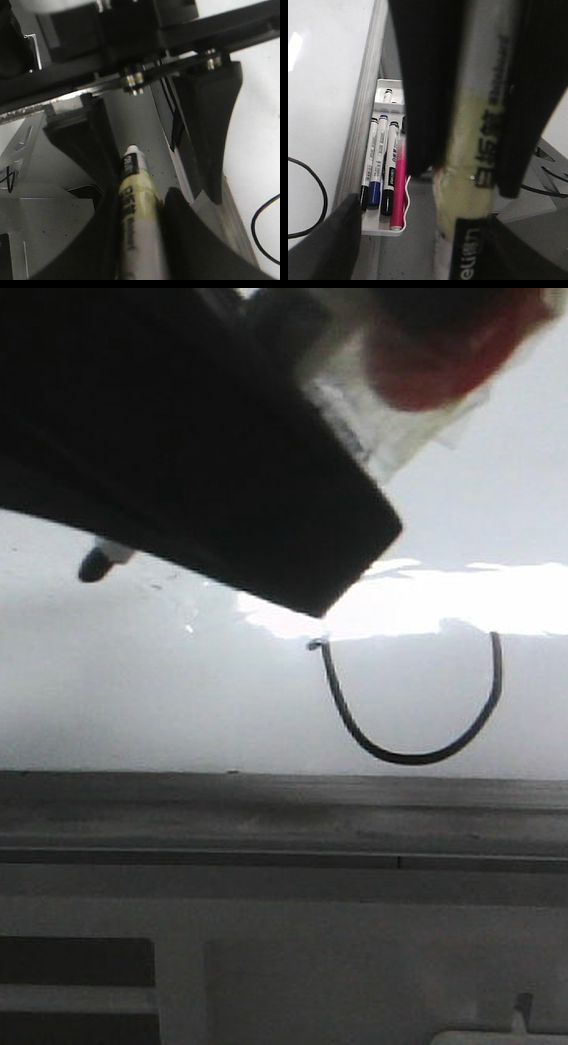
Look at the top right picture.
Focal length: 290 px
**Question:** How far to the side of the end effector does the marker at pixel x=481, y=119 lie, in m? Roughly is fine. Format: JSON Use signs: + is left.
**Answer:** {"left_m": -0.02}

